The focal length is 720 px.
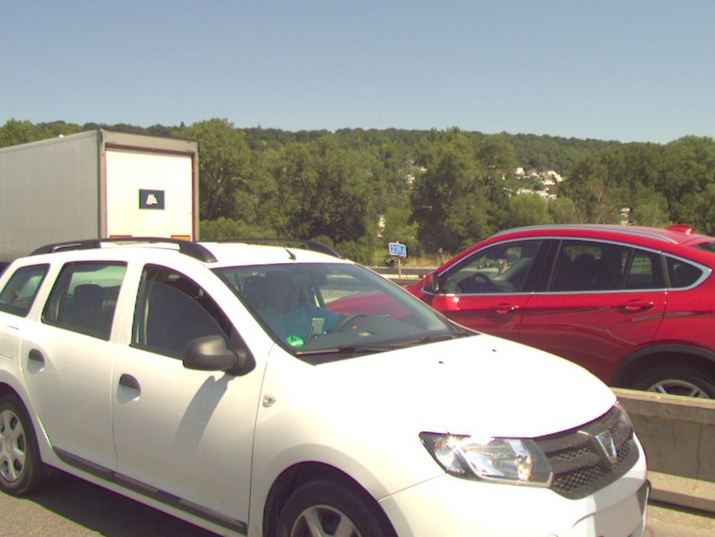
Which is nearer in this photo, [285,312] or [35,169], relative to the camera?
[285,312]

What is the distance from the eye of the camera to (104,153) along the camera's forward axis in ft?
48.7

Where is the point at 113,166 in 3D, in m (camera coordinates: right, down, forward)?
(-5.15, -2.09, 14.91)

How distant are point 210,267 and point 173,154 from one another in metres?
11.6

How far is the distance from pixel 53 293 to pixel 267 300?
146 centimetres

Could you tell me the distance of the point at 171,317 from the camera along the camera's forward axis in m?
5.32

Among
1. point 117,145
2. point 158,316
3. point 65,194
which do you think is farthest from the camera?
point 65,194

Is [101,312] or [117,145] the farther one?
[117,145]

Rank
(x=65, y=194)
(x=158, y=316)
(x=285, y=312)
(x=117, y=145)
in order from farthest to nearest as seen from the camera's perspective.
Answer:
1. (x=65, y=194)
2. (x=117, y=145)
3. (x=158, y=316)
4. (x=285, y=312)

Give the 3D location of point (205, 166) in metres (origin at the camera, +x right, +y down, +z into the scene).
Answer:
(-3.61, -2.36, 16.78)

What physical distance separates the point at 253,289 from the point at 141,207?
1121cm

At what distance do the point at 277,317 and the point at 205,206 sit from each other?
12400mm

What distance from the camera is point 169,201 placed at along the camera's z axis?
16.1 meters

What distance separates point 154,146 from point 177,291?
35.7ft

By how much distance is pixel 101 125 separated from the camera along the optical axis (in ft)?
48.8

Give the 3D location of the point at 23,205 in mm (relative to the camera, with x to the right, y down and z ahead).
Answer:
(-8097, -1484, 17079)

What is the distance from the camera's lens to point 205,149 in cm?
1669

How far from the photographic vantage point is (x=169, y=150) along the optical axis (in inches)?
627

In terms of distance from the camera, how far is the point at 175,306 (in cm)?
544

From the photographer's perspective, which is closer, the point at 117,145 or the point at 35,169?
the point at 117,145

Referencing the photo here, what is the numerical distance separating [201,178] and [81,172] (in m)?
2.70

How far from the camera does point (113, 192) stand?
585 inches

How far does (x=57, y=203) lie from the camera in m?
16.1
